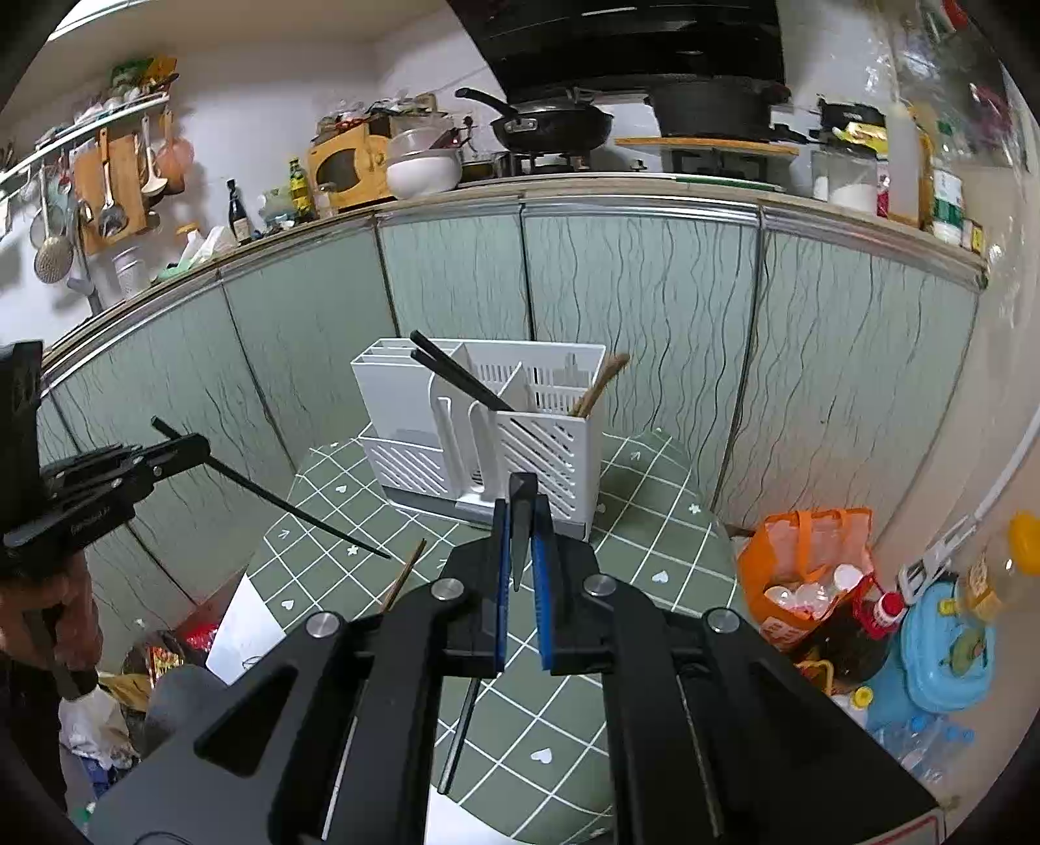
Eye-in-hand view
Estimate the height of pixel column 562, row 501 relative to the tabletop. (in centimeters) It's 6.6 centimetres up.
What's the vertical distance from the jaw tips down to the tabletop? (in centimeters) The drop is 23.5 centimetres.
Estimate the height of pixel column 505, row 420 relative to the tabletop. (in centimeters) Its height is 15.5 centimetres.
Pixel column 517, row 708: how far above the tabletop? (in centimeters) It's 0.0 centimetres up.
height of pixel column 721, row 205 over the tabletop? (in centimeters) Its height is 29.1 centimetres.
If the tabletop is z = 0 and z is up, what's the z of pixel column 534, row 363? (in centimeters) Its height is 16.3 centimetres.
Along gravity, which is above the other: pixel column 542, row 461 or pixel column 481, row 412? Pixel column 481, row 412 is higher.
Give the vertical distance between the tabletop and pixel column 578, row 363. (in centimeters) It's 16.6 centimetres up.
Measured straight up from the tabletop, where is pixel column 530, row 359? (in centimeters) It's 16.7 centimetres up.
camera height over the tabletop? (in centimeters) The camera is at 33.8 centimetres.
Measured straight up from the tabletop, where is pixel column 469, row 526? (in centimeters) It's 0.0 centimetres up.
